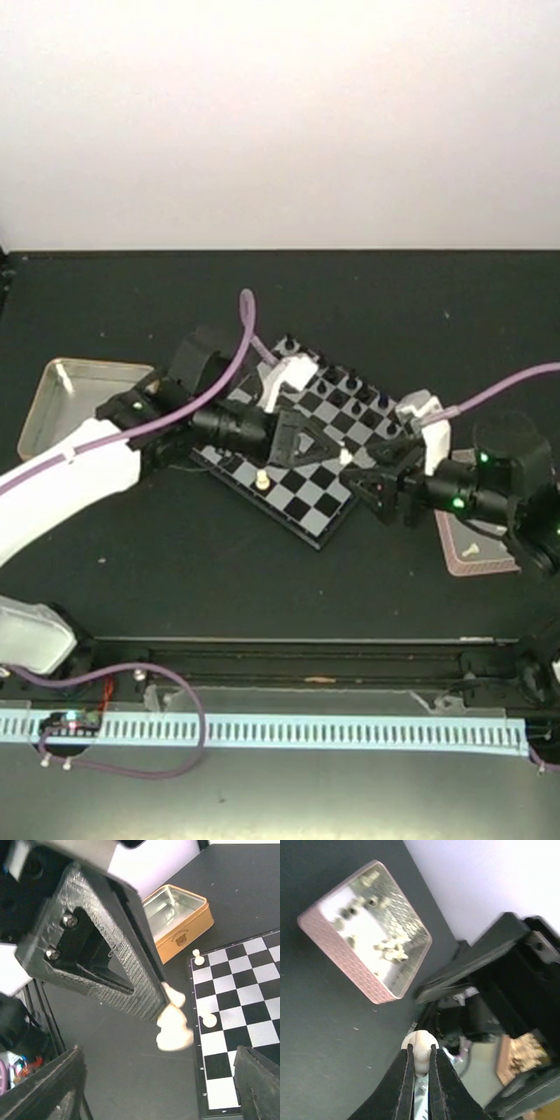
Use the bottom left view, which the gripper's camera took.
Which sits further from the lens, the surface at (x=52, y=1075) or the surface at (x=164, y=1011)? Tell me briefly.
Answer:
The surface at (x=164, y=1011), it's more distant.
Which sits further from the lens, the surface at (x=112, y=990) or the surface at (x=208, y=1067)? Tell me briefly.
Answer:
The surface at (x=208, y=1067), it's more distant.
Which sits further from the lens, the surface at (x=7, y=897) or the surface at (x=76, y=1041)? Tell me briefly.
Answer:
The surface at (x=76, y=1041), it's more distant.
What's the distance from my viewpoint to the surface at (x=146, y=933), in mm? A rough figure will do. Tell me briefly.
Answer:
That's 122 millimeters.
